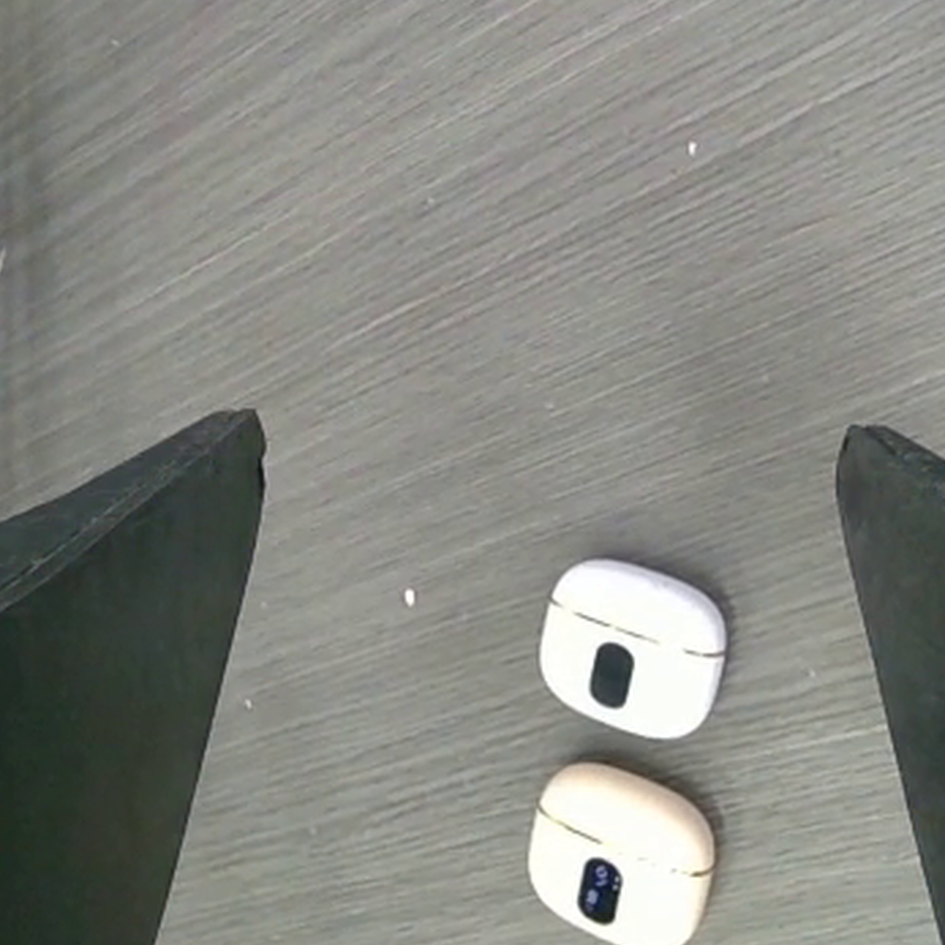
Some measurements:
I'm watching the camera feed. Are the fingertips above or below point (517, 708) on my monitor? The fingertips appear above point (517, 708) in the 2D image.
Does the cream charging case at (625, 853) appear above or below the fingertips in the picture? In the picture, the cream charging case at (625, 853) is below the fingertips.
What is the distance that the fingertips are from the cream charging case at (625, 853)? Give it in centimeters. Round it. Distance is 19 centimeters.
